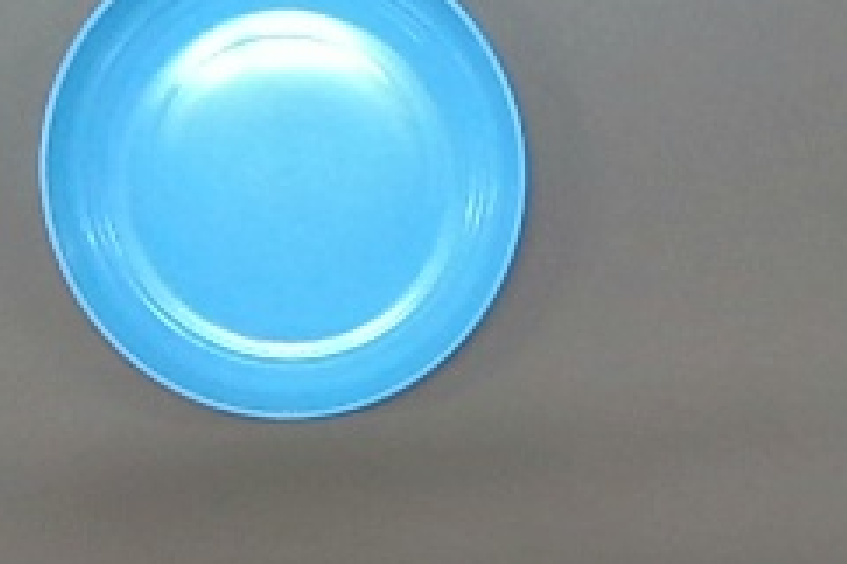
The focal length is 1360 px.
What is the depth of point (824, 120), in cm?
57.7
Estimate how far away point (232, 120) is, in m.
0.56
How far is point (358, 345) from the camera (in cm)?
58.7
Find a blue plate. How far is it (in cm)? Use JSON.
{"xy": [281, 169], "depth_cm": 57.0}
